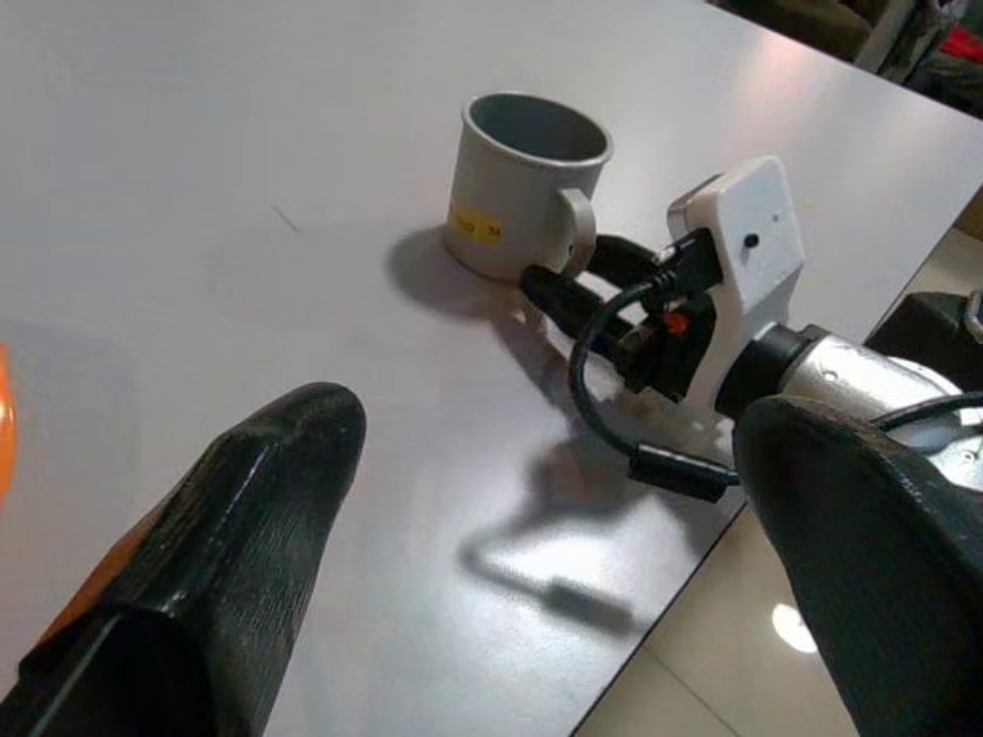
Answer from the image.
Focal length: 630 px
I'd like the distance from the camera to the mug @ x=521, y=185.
311 mm
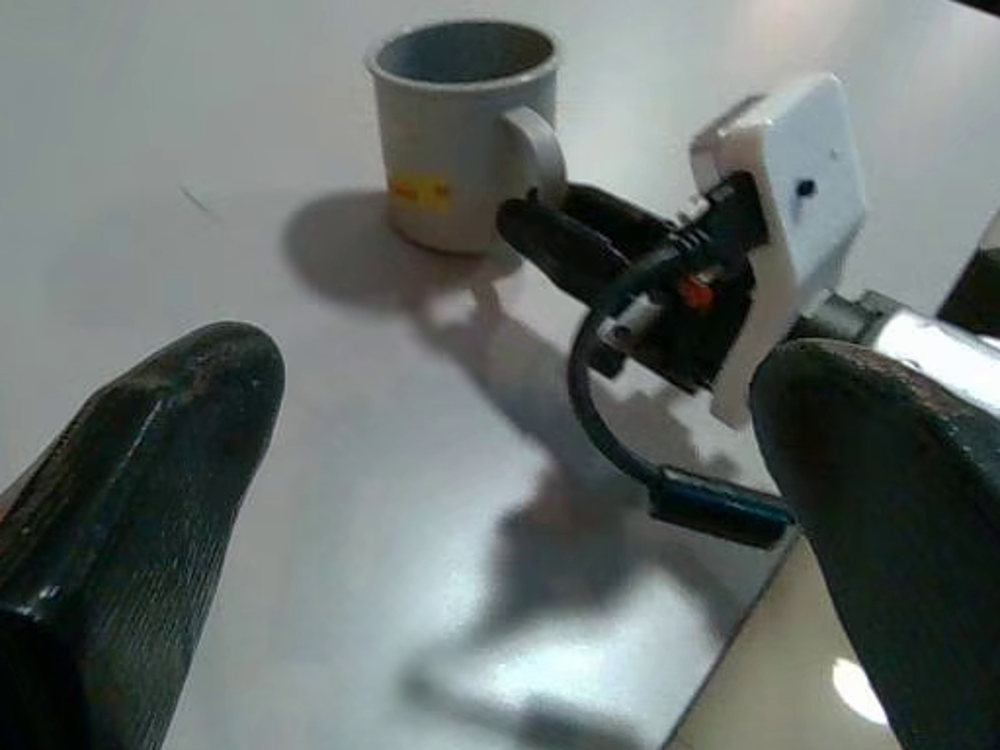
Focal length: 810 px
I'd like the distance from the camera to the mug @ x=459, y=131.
309 mm
